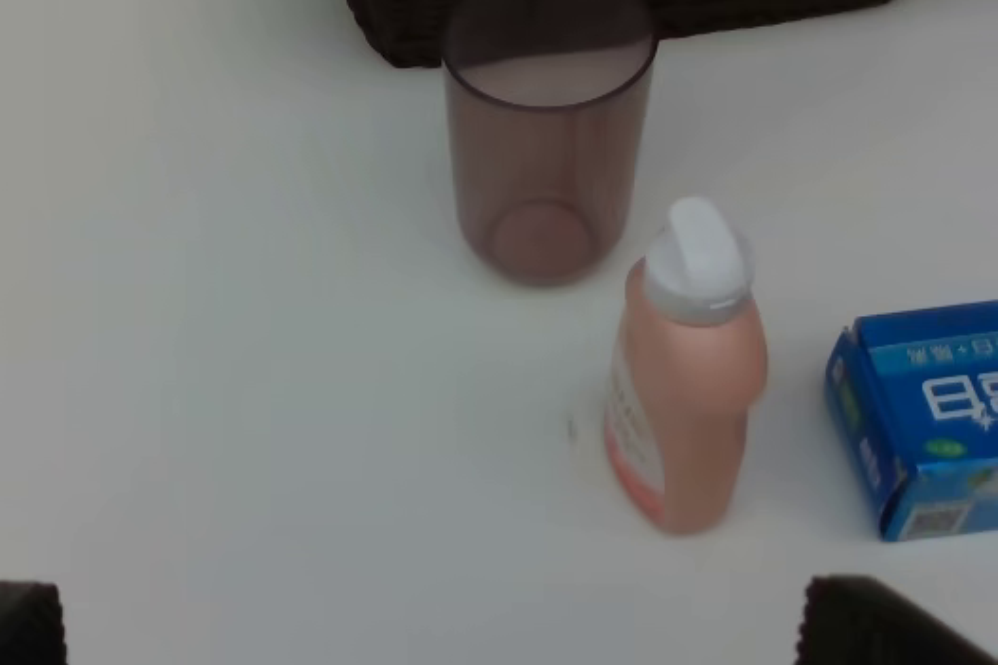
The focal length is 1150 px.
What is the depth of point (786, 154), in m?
0.482
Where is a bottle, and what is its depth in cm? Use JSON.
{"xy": [686, 376], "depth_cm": 31.6}
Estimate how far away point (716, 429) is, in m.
0.329
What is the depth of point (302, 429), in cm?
41.7
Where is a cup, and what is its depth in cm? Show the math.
Pixel: (548, 124)
Edge pixels: (447, 109), (639, 142)
Size in pixels = √((639 − 447)² + (142 − 109)²) = 195 px
Physical size ≈ 6.7 cm
Distance = focal length × physical size / size in pixels = 1150 × 6.7 / 195 = 39.5 cm
